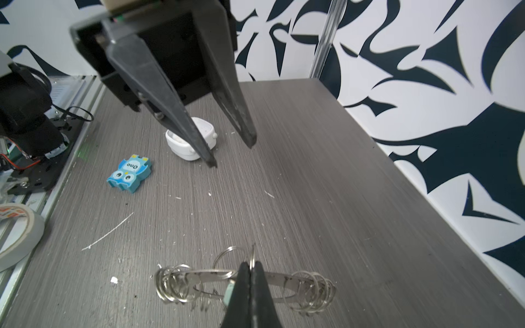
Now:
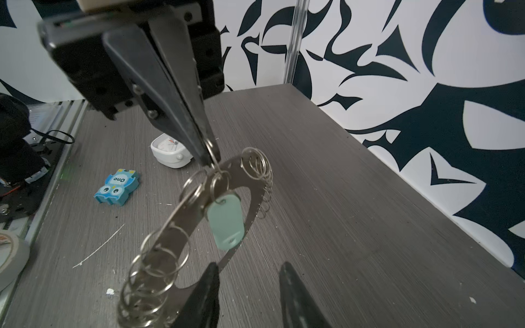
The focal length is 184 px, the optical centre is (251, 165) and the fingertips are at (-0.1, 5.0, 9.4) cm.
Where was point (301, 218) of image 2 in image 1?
[312, 232]
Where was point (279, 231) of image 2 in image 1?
[287, 244]
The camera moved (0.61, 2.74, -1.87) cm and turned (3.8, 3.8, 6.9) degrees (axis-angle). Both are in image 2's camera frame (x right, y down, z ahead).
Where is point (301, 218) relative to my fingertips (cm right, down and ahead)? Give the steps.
In image 1: (312, 232)
Lens distortion: small
Corrected for the turn = (312, 232) rotated by (-3.8, -3.8, -6.9) degrees = (308, 237)
Shift in y = 237 − 218 = 19 px
Pixels from centre = 237 − 165 = 72 px
Depth = (focal length × move down − pixels from centre × move ahead) / shift = (184 × 2.74 − 72 × (-1.87)) / 19 = (504.16 − (-134.64)) / 19 = 638.8 / 19 = 33.6 cm
Right of the camera ≈ 9.3 cm
Down from the camera ≈ 9.1 cm
Offset = (right, down, depth) − fingertips = (9.3, 9.1, 33.6) − (-0.1, 5.0, 9.4) = (9.4, 4.1, 24.2) cm
Between the fingers? no
